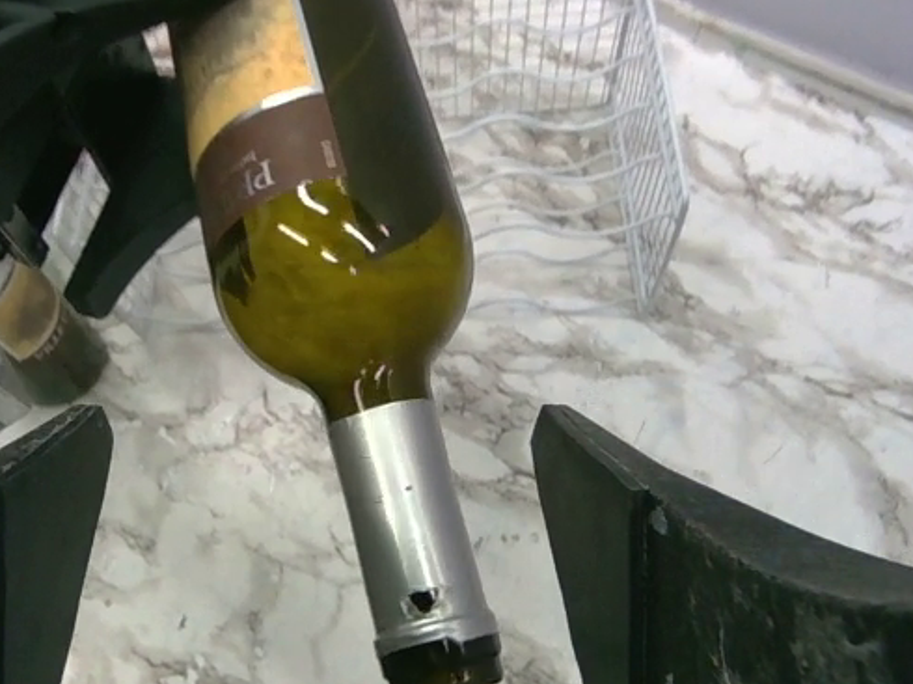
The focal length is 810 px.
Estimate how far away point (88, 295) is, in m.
0.28
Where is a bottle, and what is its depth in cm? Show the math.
Location: (340, 252)
Endpoints: (220, 308), (471, 253)
Apparent size = √((471 - 220)² + (308 - 253)²) = 257 px
Actual size ≈ 6.8 cm
Depth = focal length · actual size / apparent size = 810 · 6.8 / 257 = 21.4 cm
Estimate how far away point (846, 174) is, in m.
0.60
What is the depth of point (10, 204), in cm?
24.4
